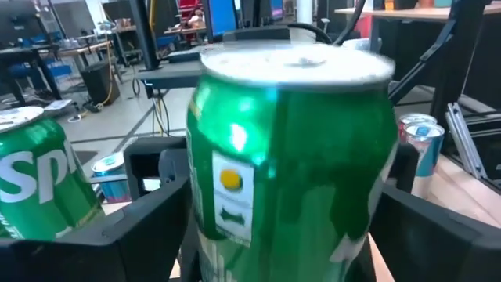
| the green can at 49,203 forward distance from tips along the approach axis | 6.6 centimetres. |
| the green can at 49,203 side relative to gripper (left/right) | Left. |
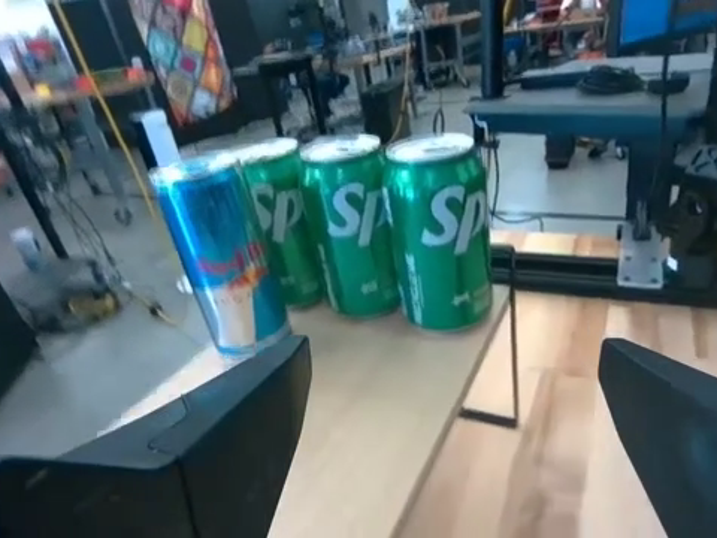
| the green soda can at 435,178 forward distance from tips along the approach axis | 18.4 centimetres. |
| the blue can at 203,195 side relative to gripper (left/right) | Left. |
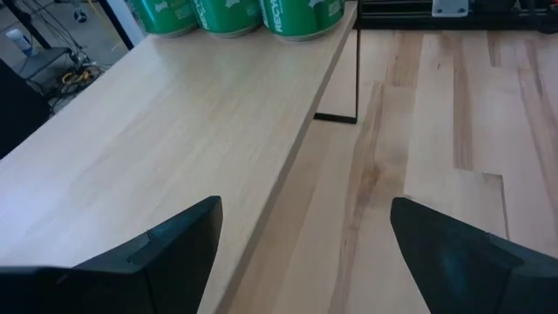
| the green can at 166,16 forward distance from tips along the approach axis | 17.2 centimetres. |
| the green can at 166,16 side relative to gripper (left/right) | Left. |
